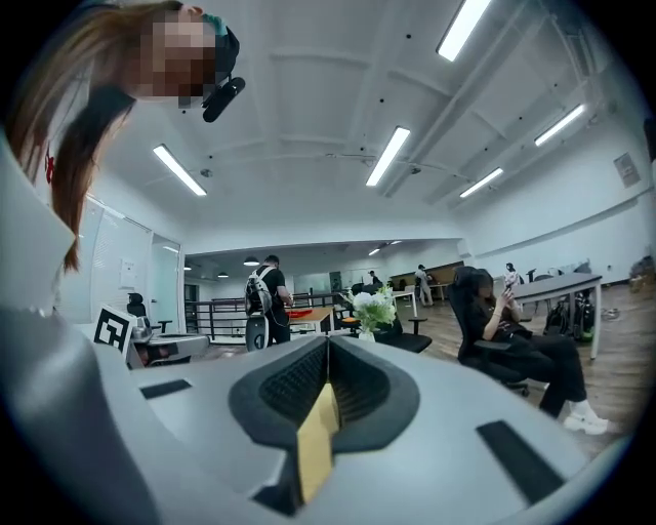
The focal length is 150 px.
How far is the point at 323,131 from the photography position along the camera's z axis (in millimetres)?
2160

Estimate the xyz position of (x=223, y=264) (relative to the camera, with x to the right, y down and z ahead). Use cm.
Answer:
(-403.5, 12.8, 534.9)

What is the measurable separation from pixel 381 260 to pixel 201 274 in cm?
687.3

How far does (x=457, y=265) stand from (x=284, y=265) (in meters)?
5.719

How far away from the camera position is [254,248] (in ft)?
10.515

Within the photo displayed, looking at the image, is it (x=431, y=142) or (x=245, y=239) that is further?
(x=245, y=239)

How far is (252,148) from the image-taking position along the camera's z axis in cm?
225.0

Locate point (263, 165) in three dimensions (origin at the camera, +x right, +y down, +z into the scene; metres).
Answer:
(-1.284, -1.904, 2.688)

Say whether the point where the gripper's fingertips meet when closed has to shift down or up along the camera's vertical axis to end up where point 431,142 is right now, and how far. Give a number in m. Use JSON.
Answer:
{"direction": "up", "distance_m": 2.062}

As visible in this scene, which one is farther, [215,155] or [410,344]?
[215,155]

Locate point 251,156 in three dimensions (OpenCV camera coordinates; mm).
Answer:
(-1440, -1966, 2422)

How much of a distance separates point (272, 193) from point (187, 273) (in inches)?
201.28

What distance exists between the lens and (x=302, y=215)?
11.129ft

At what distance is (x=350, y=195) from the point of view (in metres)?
3.635

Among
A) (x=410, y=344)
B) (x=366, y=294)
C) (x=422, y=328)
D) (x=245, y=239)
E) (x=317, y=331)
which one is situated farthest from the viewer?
(x=245, y=239)

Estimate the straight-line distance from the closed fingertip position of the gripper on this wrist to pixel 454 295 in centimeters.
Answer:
129.6

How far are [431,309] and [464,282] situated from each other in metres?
3.907

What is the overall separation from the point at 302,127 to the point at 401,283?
513.1cm

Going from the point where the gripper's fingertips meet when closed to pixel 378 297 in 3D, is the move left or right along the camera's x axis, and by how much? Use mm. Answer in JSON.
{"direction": "right", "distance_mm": 168}

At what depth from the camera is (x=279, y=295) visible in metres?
1.595

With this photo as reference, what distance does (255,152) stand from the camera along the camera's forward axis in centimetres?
235.6

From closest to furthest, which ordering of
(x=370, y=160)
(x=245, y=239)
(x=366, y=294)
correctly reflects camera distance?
(x=366, y=294), (x=370, y=160), (x=245, y=239)

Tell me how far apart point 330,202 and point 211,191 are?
9.499ft

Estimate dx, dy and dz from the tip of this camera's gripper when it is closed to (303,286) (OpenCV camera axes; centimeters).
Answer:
(-80.6, 81.4, 500.2)

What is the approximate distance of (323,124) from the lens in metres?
2.032

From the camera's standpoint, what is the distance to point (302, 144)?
7.763 ft

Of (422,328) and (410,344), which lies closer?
(410,344)
